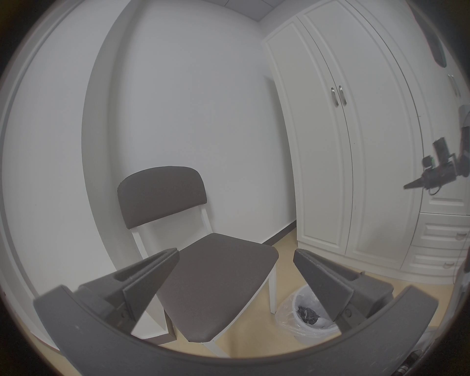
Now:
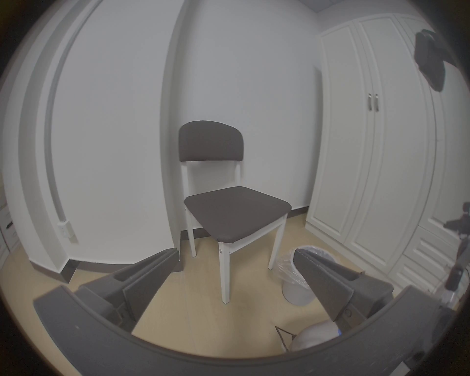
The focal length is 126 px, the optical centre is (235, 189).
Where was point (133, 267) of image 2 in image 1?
on the gripper
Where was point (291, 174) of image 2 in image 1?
[268, 196]
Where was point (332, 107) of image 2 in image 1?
[294, 114]
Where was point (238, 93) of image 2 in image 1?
[187, 123]
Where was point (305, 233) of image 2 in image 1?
hidden
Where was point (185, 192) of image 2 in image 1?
hidden
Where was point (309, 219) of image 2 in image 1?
[301, 238]
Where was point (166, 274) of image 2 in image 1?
on the gripper
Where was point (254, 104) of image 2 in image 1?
[207, 133]
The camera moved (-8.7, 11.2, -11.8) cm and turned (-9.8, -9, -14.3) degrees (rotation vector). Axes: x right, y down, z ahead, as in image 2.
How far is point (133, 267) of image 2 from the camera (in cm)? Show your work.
In image 1: it moves with the camera, so can't triangulate
Estimated depth ≈ 5.2 cm
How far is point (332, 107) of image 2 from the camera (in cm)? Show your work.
In image 1: (294, 114)
Lens distortion: too large to triangulate
Estimated depth ≈ 67.8 cm
